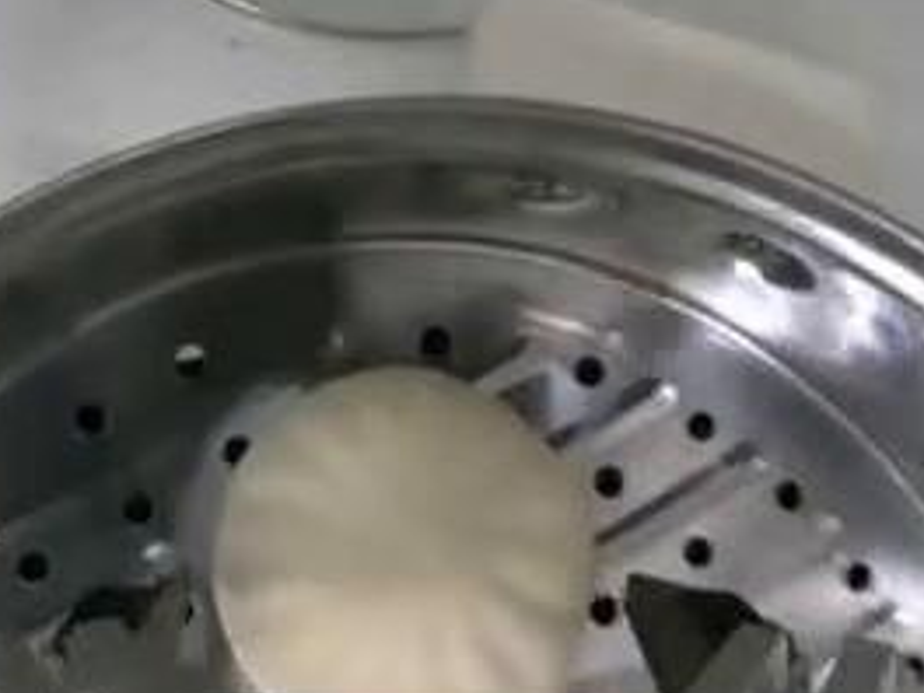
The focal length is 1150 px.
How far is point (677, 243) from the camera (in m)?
0.223
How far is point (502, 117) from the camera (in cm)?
19.4
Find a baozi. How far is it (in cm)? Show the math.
Pixel: (397, 537)
Opposite edges: (215, 537), (593, 537)
Apparent size = 593 − 215 = 378 px
True size ≈ 7.3 cm
Depth = focal length × true size ÷ apparent size = 1150 × 7.3 ÷ 378 = 22.2 cm
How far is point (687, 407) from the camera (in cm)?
25.5
